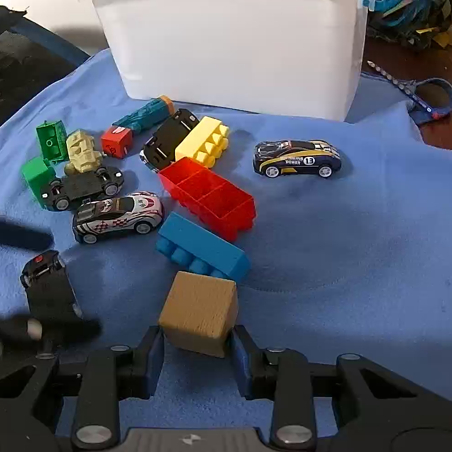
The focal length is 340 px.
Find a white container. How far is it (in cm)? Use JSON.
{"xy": [237, 39], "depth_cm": 23.8}
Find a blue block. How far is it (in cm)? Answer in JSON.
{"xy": [201, 252], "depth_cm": 18.0}
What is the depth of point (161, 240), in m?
0.195
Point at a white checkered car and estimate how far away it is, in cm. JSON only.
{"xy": [119, 217], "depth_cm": 22.1}
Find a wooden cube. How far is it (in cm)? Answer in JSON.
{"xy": [199, 316], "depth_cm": 13.5}
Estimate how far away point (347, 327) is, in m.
0.165
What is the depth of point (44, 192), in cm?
24.2
